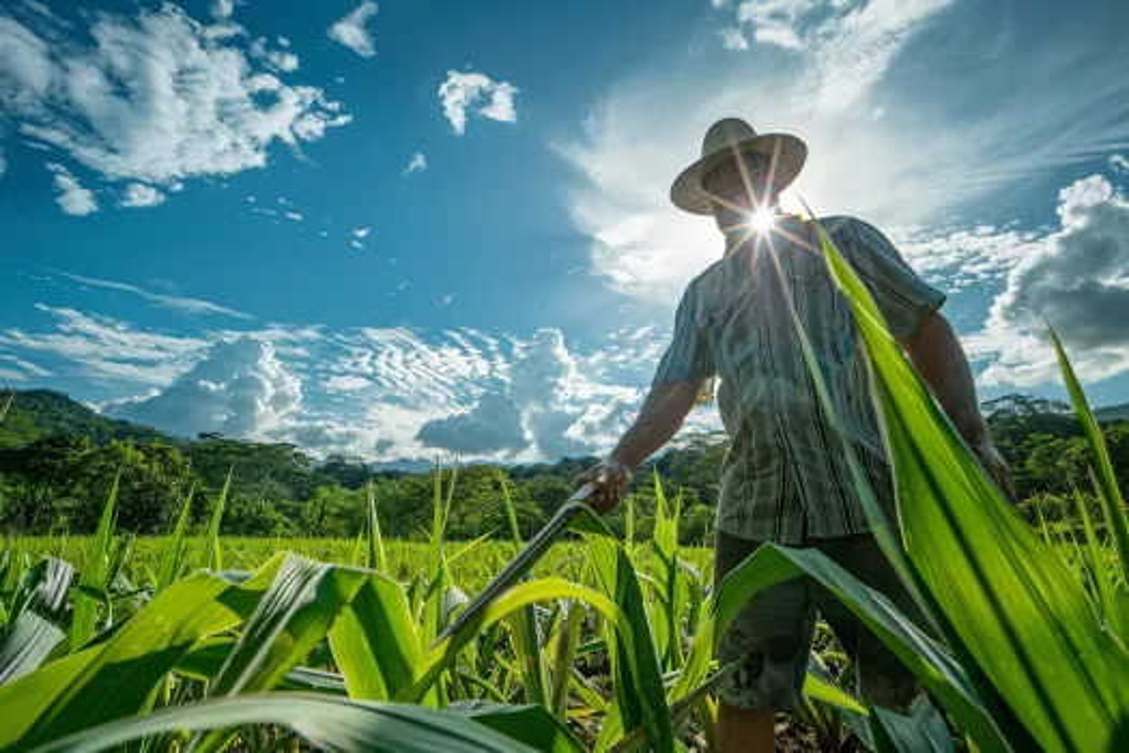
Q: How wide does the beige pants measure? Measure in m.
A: I'd say 0.41 m.
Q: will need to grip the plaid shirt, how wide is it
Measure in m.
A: Roughly 0.45 m.
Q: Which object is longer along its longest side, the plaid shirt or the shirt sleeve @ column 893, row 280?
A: the plaid shirt
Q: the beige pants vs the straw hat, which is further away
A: The straw hat lies farther out.
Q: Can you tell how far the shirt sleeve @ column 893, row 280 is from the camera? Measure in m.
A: I'd say 1.46 m.
